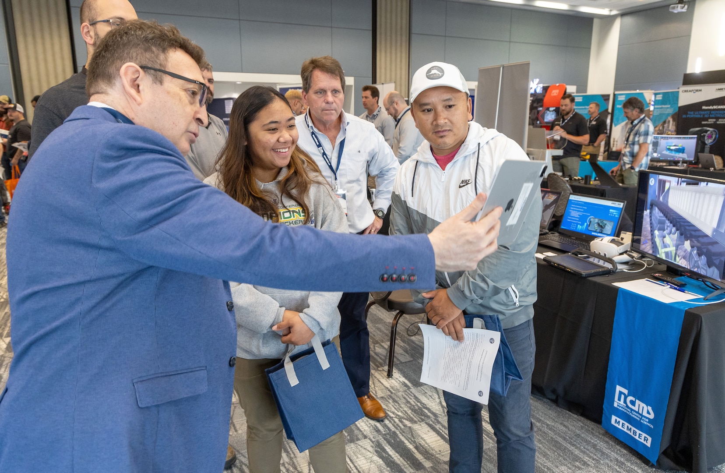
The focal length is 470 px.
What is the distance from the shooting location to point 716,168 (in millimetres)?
5832

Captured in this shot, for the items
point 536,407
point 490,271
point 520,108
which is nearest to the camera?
point 490,271

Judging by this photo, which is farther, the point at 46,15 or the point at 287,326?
the point at 46,15

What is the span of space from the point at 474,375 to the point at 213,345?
0.95 meters

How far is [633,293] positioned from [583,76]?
12258 mm

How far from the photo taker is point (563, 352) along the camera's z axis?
7.97 ft

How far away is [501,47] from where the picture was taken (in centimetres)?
1122

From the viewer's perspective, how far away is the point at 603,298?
2.20 metres

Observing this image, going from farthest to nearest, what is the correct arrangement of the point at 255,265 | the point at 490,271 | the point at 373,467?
the point at 373,467
the point at 490,271
the point at 255,265

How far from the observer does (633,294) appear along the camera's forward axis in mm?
2045

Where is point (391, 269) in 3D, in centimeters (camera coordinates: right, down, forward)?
(5, 5, 77)

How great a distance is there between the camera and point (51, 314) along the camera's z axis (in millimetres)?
771

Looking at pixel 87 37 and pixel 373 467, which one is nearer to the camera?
pixel 87 37

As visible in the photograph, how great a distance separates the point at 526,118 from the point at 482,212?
3695mm

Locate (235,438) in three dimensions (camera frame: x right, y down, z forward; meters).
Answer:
(-0.62, 0.99, 2.33)

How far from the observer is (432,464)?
210 cm

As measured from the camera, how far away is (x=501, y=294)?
1.55m

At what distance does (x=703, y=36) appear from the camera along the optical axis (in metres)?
10.5

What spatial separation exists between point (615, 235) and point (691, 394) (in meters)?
1.08

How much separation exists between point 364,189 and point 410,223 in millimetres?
910

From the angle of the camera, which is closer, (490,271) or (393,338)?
(490,271)

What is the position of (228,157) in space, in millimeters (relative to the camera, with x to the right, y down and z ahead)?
(-465, -273, 1647)

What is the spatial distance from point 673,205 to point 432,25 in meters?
9.48
